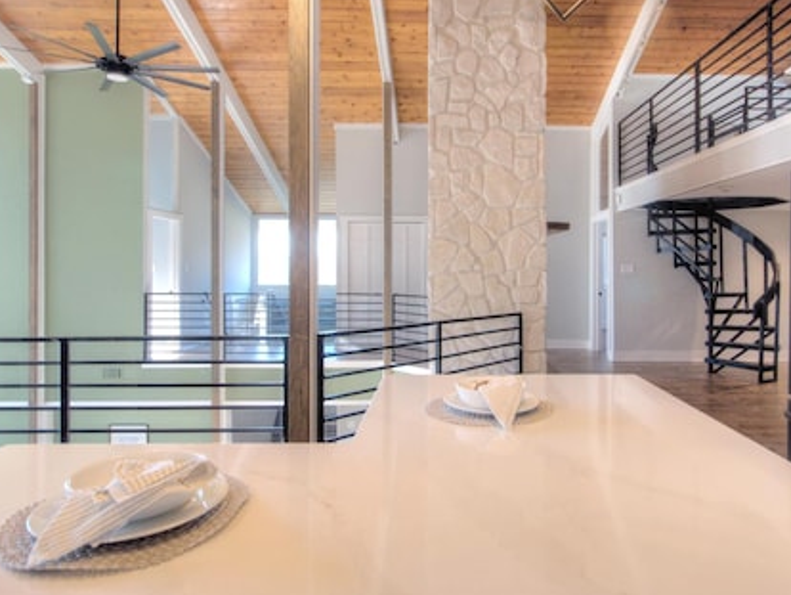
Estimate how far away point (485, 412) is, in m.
1.325
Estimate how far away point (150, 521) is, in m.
0.759
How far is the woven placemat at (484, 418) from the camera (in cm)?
132.2
